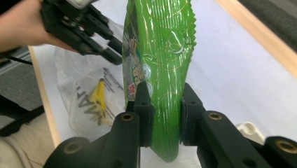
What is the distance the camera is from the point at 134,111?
7.6cm

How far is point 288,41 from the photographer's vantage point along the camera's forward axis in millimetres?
1147

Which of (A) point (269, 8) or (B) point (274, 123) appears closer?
(B) point (274, 123)

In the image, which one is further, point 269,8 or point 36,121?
point 269,8

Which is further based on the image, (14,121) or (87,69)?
(14,121)

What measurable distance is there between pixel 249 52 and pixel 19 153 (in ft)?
2.015

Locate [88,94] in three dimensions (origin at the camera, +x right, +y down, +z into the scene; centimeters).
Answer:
(-13.7, 2.5, 35.0)

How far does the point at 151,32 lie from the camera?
0.083 metres

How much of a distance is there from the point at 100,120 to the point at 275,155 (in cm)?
31.6

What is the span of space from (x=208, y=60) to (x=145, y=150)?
24.6 cm

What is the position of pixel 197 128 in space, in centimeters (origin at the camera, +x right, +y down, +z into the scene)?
(2.5, 2.2, 7.6)

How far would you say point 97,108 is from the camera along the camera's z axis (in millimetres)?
336

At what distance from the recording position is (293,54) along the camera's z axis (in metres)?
0.368

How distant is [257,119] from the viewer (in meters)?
0.306

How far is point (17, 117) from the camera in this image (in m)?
0.590

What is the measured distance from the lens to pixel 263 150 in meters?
0.058

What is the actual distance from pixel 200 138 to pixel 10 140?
52.5 cm
